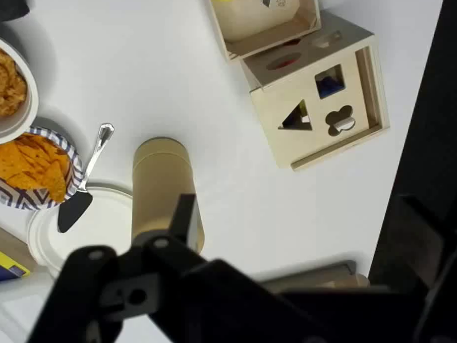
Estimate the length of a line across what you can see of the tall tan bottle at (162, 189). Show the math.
Physical size ≈ 8.7 cm
Edges: (133, 189), (194, 190)
Size in the image = sqrt((194 - 133)^2 + (190 - 189)^2) = 61 px
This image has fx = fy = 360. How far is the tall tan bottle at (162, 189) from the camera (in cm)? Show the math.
Distance = focal length * physical size / size in the image = 360 * 8.7 / 61 = 51.3 cm
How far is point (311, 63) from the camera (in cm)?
41.7
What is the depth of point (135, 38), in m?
0.497
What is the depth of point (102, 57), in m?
0.503
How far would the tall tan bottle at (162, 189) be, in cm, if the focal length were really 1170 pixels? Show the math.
Distance = focal length * physical size / size in the image = 1170 * 8.7 / 61 = 166.9 cm
